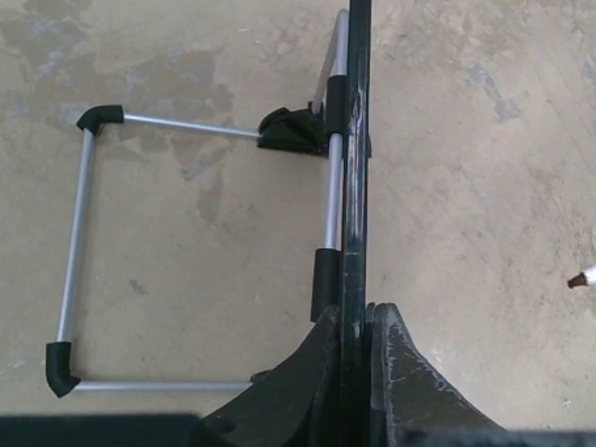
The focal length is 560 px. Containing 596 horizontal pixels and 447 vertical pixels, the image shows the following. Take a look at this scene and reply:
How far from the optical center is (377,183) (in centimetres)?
38.1

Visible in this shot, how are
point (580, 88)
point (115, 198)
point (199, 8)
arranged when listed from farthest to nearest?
point (580, 88) → point (199, 8) → point (115, 198)

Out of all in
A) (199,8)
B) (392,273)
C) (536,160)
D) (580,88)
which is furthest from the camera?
(580,88)

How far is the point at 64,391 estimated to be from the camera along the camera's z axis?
29.9cm

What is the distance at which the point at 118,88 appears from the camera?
1.172 ft

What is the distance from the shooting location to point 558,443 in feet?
0.103

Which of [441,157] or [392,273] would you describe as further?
[441,157]

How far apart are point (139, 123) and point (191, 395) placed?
6.32 inches

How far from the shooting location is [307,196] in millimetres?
366

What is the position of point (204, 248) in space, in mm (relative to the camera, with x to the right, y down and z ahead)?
(-52, 15, 339)

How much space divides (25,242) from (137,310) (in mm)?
66

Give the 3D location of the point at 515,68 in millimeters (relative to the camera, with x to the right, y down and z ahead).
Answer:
(183, -131, 448)

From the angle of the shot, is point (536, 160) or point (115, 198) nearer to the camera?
point (115, 198)

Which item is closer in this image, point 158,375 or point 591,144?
point 158,375

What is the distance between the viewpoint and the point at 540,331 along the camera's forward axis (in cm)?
37.9

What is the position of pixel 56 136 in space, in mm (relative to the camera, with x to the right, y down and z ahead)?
(-132, -49, 339)

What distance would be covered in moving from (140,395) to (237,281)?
0.078 m

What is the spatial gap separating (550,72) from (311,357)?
1.453 ft

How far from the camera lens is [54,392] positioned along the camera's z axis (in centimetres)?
29.8

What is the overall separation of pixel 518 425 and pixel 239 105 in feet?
0.915

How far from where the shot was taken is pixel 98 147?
34.4 cm

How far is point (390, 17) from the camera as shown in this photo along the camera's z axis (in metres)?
0.429

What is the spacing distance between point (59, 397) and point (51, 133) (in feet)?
0.469
